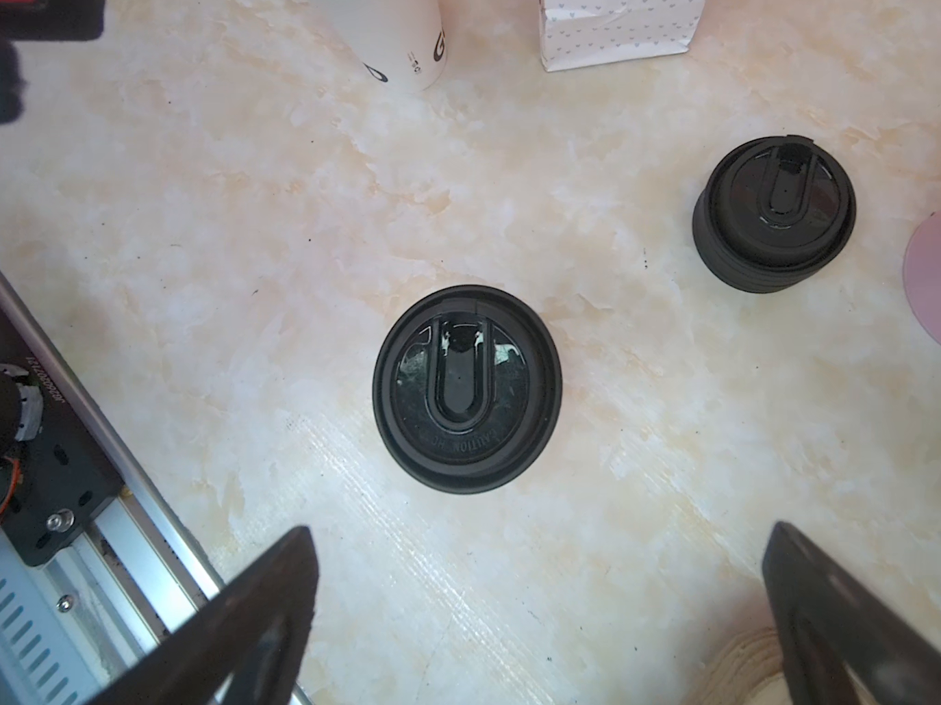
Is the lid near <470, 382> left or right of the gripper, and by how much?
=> Left by 29 mm.
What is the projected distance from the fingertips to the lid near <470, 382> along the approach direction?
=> 100 mm.
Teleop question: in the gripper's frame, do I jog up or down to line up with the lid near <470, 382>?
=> Down.
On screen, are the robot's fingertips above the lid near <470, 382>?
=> No.
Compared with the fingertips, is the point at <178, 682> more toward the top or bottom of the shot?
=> Bottom.
